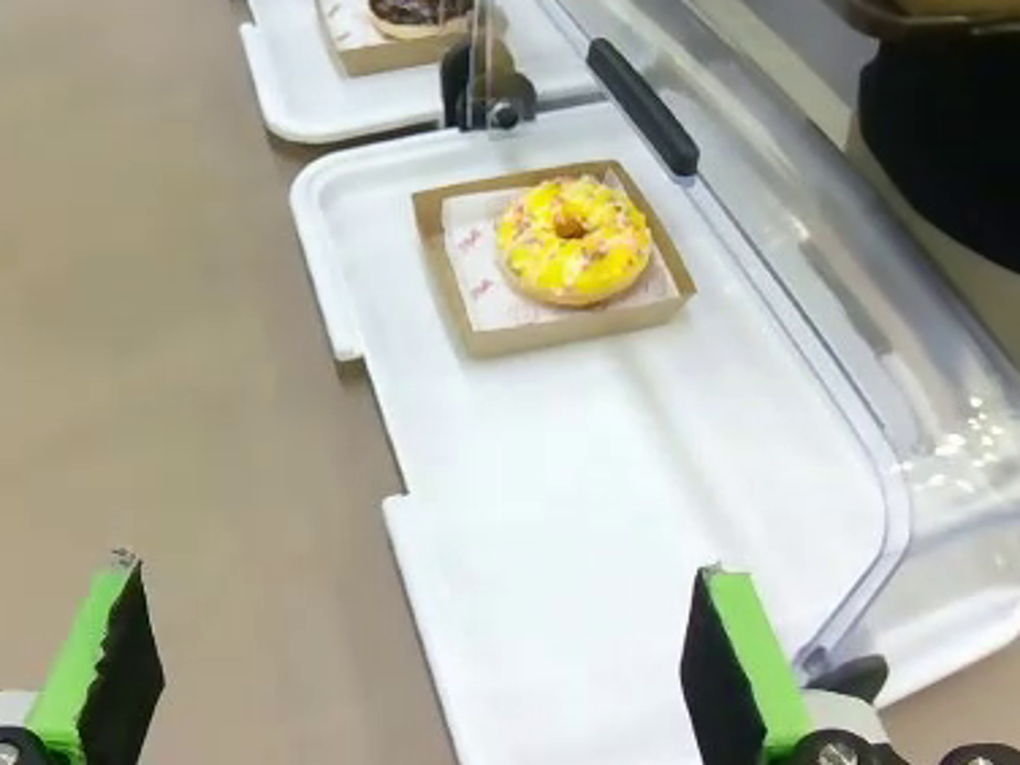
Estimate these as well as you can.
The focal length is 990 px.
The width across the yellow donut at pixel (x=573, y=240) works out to 9.2 centimetres.
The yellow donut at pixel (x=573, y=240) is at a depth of 57.7 centimetres.
